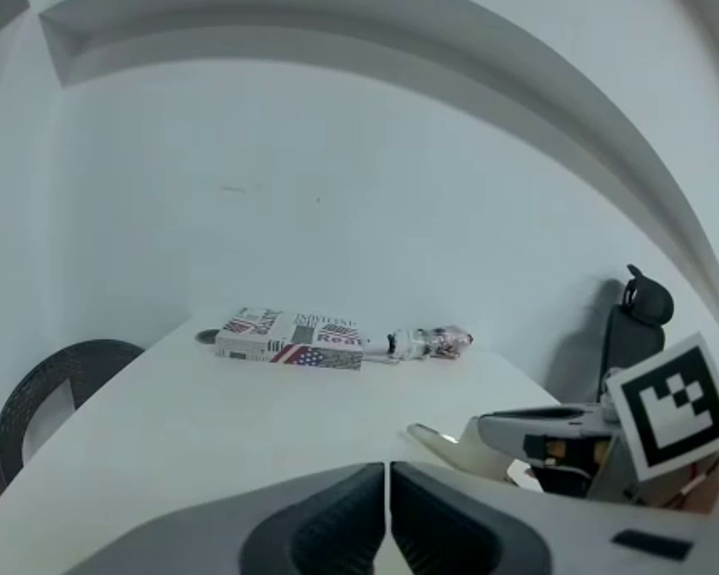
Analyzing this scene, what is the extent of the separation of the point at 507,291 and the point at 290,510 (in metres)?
0.702

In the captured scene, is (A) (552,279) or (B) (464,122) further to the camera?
(A) (552,279)

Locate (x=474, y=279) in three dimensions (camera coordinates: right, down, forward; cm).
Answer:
(28.5, -2.5, 59.7)

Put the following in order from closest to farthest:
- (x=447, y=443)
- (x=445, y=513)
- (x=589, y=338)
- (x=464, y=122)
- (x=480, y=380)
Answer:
(x=445, y=513) < (x=447, y=443) < (x=480, y=380) < (x=464, y=122) < (x=589, y=338)

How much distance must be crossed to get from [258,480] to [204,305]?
45.1 cm

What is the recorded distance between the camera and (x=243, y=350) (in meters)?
0.395

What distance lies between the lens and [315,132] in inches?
19.31

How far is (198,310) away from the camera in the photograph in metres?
0.531

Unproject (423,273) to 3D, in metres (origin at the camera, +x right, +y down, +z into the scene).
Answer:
(0.149, -0.035, 0.579)

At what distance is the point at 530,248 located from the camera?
597mm

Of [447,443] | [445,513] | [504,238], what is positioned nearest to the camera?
[445,513]

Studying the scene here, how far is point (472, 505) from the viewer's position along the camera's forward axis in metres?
0.053

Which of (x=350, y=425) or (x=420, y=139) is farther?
(x=420, y=139)

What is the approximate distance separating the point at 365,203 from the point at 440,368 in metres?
0.382

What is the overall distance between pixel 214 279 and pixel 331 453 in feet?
1.484

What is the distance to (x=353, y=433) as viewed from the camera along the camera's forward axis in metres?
0.270

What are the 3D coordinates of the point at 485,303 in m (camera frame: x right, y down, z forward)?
(0.330, 0.034, 0.615)

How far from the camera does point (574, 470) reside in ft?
0.372

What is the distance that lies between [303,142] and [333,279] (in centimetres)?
29.2

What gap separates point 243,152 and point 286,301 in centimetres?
32.4

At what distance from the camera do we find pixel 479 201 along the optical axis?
0.557 metres

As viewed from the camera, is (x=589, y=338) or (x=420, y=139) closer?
(x=420, y=139)

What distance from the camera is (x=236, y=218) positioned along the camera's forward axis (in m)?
0.506
